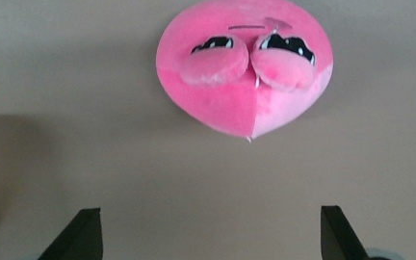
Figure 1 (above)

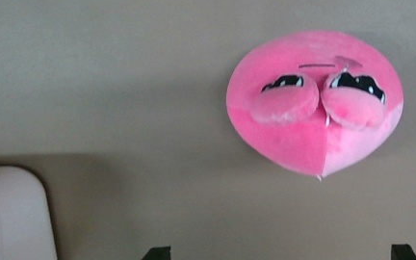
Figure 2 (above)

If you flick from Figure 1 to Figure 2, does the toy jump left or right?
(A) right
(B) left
A
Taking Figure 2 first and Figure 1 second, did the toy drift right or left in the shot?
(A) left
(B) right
A
